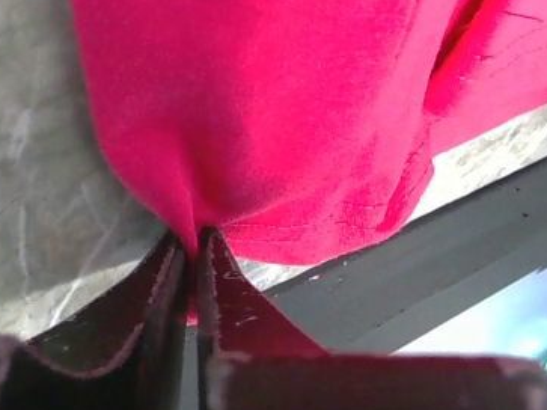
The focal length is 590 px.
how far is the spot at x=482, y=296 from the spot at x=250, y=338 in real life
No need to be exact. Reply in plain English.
Straight-line distance, the spot at x=250, y=338 to the spot at x=482, y=296: 29 cm.
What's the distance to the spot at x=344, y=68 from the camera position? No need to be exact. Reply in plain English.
The depth at the spot at x=344, y=68 is 12 cm.
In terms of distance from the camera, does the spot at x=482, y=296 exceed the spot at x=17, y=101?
Yes
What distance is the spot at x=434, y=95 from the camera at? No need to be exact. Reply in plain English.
The spot at x=434, y=95 sits 15 cm from the camera.
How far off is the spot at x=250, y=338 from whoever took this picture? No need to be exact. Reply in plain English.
From the viewpoint of this photo, the spot at x=250, y=338 is 8 cm away.
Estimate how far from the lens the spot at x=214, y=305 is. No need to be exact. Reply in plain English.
From where the picture was taken, the spot at x=214, y=305 is about 9 cm away.
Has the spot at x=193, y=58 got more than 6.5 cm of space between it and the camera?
Yes
